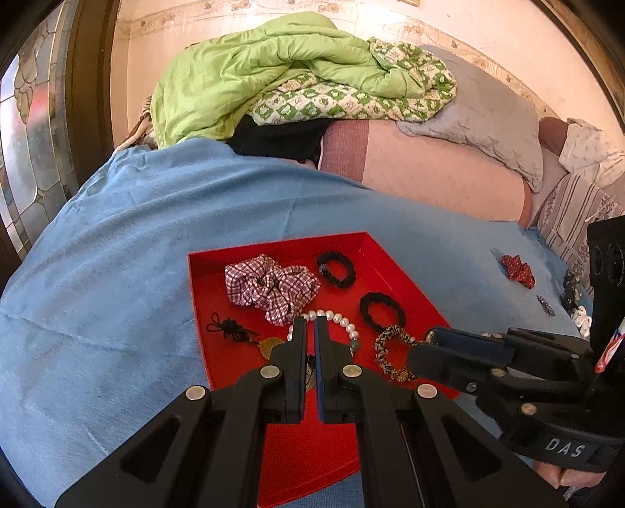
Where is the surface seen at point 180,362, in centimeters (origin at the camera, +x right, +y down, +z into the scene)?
(-11.4, 8.8, 17.4)

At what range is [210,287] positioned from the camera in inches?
9.35

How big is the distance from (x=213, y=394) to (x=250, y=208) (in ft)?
1.074

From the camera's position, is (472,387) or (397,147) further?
(397,147)

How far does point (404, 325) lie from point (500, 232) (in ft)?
1.840

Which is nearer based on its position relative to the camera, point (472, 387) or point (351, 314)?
point (472, 387)

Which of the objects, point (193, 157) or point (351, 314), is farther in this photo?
point (193, 157)

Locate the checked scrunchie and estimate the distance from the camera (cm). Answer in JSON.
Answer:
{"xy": [270, 287], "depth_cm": 21.7}

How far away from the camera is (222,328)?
0.625 feet

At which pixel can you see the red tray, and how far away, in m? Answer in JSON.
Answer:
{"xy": [274, 244], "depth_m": 0.270}

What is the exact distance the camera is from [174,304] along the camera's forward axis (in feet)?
0.707

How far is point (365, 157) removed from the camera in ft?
1.779

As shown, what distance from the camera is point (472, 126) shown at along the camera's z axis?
0.484m

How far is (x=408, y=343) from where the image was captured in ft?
0.745

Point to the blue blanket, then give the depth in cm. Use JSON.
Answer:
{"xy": [117, 254], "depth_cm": 23.0}

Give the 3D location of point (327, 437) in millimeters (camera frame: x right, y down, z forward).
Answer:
(13, 139, 152)

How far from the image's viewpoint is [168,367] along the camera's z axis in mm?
166

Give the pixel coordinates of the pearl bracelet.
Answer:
(332, 321)

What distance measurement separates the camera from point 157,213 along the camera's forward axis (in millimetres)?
305

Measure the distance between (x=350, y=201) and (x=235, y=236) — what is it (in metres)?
0.256

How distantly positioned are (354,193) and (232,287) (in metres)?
0.370

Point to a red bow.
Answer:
(518, 270)
